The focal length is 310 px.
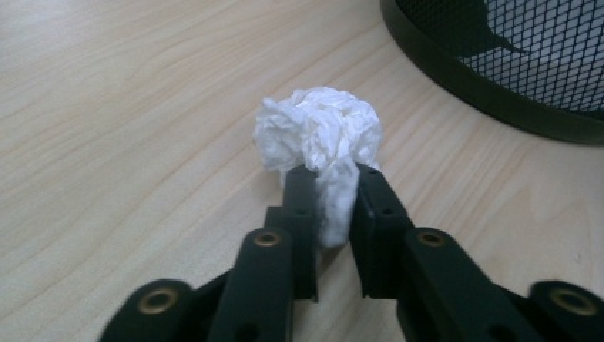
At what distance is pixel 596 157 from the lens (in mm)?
151

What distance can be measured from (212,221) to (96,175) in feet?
0.152

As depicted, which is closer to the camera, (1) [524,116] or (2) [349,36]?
(1) [524,116]

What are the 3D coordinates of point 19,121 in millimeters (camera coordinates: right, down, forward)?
(-109, -19, 119)

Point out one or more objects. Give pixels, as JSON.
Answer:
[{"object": "crumpled white paper ball", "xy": [321, 134]}]

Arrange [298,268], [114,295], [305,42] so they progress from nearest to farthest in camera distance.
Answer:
[298,268] → [114,295] → [305,42]

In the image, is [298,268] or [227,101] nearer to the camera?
[298,268]

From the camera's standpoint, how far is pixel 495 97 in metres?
0.148

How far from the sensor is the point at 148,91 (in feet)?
0.441

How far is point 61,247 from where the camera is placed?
98 millimetres

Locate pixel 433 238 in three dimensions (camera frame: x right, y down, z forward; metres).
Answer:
(0.029, 0.015, 0.069)

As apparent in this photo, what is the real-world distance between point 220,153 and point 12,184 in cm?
7.0

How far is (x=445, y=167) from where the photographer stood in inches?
5.31

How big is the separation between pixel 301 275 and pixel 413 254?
2.5 centimetres

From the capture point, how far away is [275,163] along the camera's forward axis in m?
0.102

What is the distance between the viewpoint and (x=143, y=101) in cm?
13.1

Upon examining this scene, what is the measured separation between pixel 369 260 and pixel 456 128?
0.102 m

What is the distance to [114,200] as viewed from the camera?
0.108 meters
